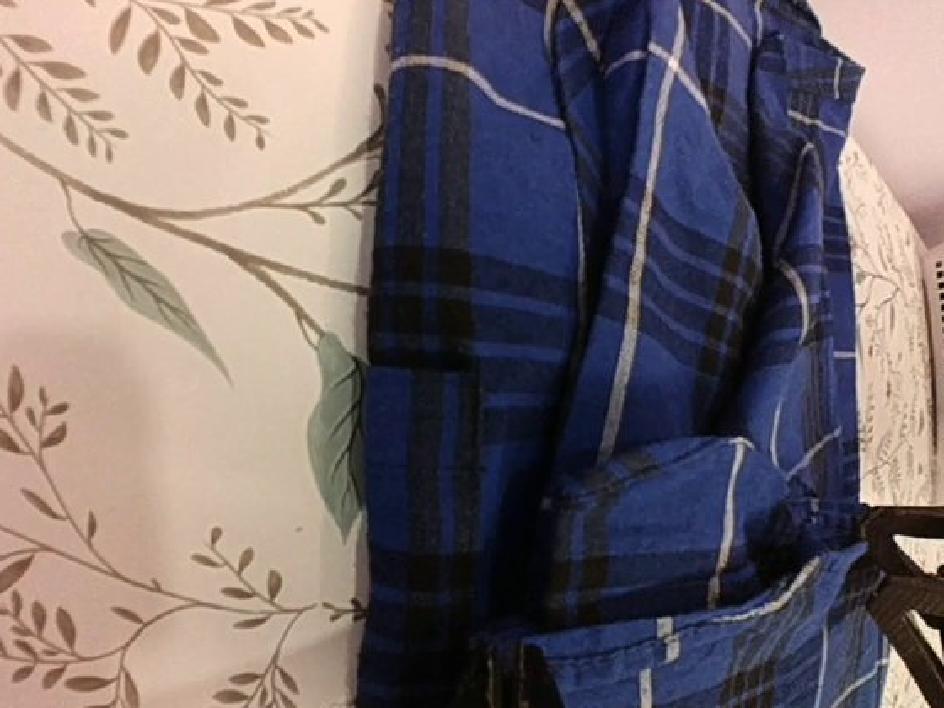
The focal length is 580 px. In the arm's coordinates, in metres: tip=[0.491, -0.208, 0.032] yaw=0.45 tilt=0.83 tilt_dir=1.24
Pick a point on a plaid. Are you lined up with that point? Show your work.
Plaid: pixel (612, 413)
Going straight down, the gripper lands at: (461, 645)
Gap right in the picture ≈ 0.039 m
Gap up in the picture ≈ 0.047 m
Picture right, in the arm's axes = (cos(yaw), sin(yaw)) = (cos(0.45), sin(0.45)) = (0.900, 0.435)
Picture up, in the arm's axes = (-sin(yaw), cos(yaw)) = (-0.435, 0.900)
Move = gap right × picture right + gap up × picture up = 0.039 × (0.900, 0.435) + 0.047 × (-0.435, 0.900) = (0.015, 0.059) m
Goal = tip + move = (0.491, -0.208) + (0.015, 0.059) = (0.506, -0.149) m
Distance to move = √(0.015² + 0.059²) = 0.061 m
Lined up (within 0.02 m)? 0.061 ≥ 0.02, so no
